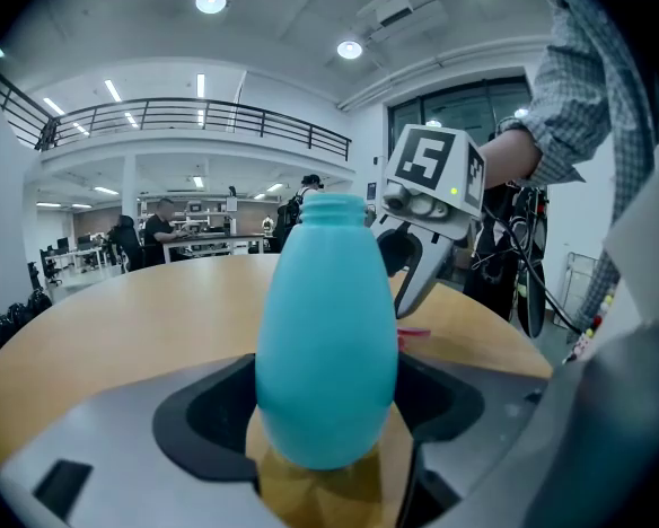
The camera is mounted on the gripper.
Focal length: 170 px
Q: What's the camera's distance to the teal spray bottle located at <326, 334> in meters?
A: about 0.066 meters
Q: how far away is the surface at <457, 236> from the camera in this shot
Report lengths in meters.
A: about 0.131 meters
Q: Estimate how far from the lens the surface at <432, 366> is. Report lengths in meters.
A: about 0.068 meters
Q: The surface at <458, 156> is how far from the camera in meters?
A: about 0.109 meters
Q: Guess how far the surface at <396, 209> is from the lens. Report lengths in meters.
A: about 0.170 meters
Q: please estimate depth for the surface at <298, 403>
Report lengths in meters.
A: about 0.064 meters
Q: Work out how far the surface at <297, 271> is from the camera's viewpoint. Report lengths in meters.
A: about 0.074 meters
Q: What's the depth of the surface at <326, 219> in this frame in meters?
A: about 0.082 meters
